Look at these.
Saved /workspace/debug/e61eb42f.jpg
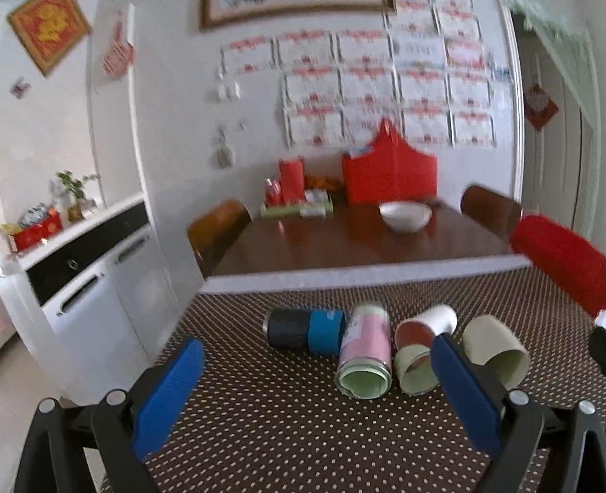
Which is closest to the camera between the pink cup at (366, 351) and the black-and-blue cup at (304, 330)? The pink cup.
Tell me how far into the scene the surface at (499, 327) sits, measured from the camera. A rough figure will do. 305mm.
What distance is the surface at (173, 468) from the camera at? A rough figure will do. 235mm.
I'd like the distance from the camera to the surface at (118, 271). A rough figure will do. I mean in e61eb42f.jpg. 1184mm.
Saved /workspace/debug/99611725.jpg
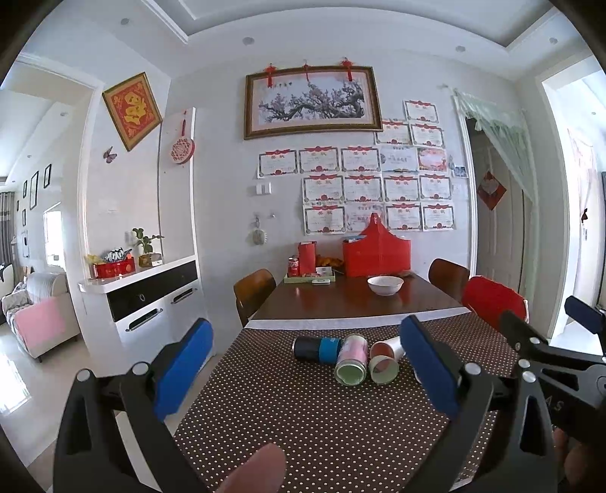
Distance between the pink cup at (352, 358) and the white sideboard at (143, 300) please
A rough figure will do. 1176mm.
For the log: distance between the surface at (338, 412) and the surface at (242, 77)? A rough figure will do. 2145mm.
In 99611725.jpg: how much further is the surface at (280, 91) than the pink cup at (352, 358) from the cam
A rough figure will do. 989mm.
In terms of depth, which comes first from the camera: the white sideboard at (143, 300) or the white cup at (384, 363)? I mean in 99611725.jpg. The white cup.
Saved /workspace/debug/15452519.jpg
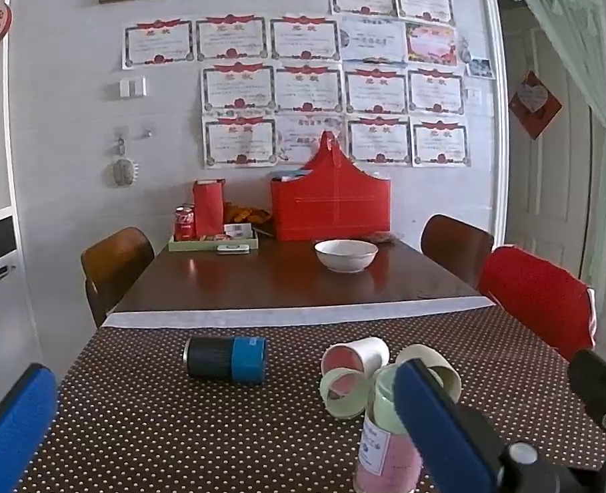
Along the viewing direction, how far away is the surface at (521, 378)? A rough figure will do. 577mm.
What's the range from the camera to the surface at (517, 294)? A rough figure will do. 968mm.
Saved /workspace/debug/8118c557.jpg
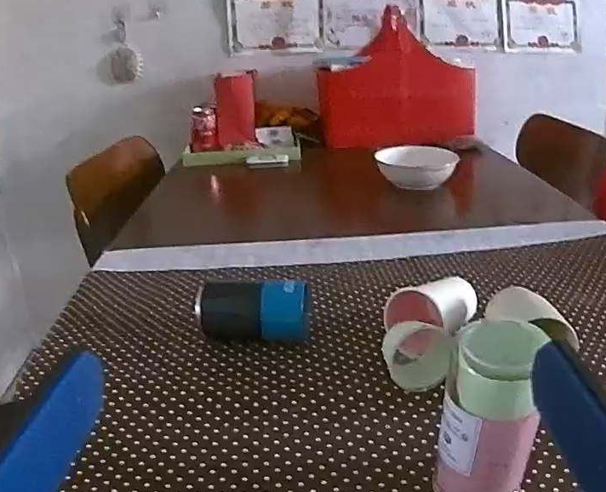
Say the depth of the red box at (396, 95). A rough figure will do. 1334mm.
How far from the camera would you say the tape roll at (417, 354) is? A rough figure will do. 492mm.
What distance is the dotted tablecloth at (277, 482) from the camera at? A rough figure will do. 390mm.
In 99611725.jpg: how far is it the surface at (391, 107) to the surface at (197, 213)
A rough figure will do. 1706mm.
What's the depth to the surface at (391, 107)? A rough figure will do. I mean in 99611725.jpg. 1411mm.
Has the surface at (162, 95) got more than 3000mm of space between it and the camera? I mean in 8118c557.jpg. No.
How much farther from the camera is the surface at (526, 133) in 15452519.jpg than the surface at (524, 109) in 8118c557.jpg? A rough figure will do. 846mm.
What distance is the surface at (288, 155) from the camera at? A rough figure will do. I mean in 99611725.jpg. 1547mm.
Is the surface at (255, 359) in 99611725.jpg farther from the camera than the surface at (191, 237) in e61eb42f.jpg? No.
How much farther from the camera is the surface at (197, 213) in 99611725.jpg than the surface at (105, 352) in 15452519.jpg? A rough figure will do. 1033mm.
